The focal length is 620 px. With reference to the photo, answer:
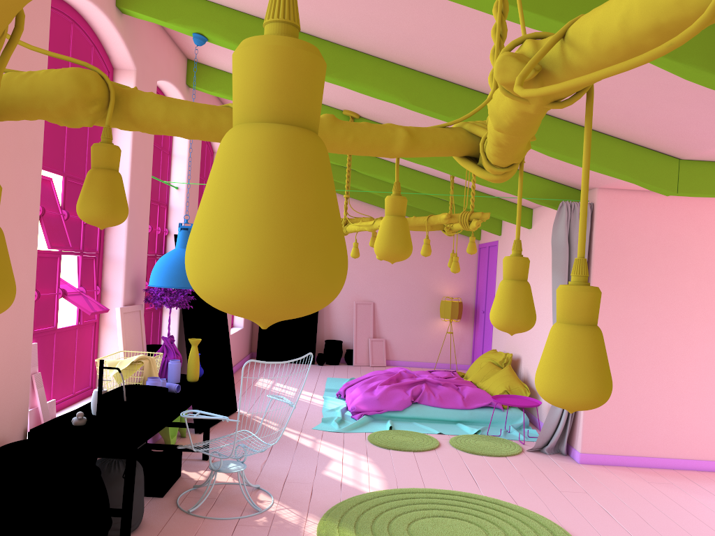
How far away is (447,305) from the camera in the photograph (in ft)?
39.7

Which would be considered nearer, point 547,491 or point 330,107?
point 547,491

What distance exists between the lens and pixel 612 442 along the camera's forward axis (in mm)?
6573

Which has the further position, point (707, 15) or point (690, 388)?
point (690, 388)

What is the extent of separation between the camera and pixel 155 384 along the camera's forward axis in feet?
15.4

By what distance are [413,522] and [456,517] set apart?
1.21ft

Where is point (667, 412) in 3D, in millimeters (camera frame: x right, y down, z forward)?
(3295, 1455, 6574)

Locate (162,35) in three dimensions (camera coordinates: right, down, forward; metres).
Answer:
(-1.87, -2.31, 5.95)

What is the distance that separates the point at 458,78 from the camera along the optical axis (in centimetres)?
471

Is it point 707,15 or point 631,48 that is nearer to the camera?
point 707,15

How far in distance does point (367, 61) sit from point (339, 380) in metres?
6.77

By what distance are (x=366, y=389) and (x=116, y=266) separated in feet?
13.7

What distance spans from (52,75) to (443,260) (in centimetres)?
1156

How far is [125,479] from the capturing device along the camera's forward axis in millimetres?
3827

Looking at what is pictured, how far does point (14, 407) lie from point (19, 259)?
882mm

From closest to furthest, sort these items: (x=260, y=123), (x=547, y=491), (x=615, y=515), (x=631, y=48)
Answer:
(x=260, y=123) → (x=631, y=48) → (x=615, y=515) → (x=547, y=491)

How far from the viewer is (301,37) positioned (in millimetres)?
4822

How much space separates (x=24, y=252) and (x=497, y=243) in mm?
8506

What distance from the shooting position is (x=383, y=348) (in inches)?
491

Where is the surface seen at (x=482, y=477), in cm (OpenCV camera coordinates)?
(120, 194, 592)

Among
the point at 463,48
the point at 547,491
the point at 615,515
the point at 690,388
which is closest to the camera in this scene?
the point at 463,48

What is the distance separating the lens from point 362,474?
5.80 m

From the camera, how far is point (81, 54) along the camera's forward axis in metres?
4.76
